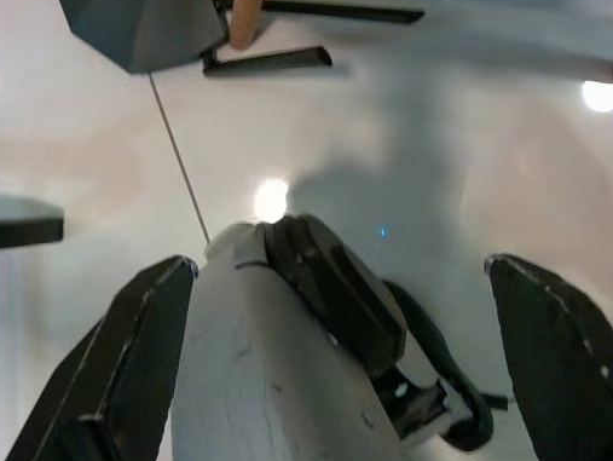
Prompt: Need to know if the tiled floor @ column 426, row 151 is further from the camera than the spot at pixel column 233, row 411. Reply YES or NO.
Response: YES

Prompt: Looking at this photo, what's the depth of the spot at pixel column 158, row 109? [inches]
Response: 21.1 in

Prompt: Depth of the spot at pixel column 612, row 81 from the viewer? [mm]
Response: 508 mm

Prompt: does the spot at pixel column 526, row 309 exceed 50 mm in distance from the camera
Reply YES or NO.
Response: YES

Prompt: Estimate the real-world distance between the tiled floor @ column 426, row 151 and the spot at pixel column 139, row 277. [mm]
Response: 465 mm

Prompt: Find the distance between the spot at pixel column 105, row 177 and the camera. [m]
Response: 0.552 m

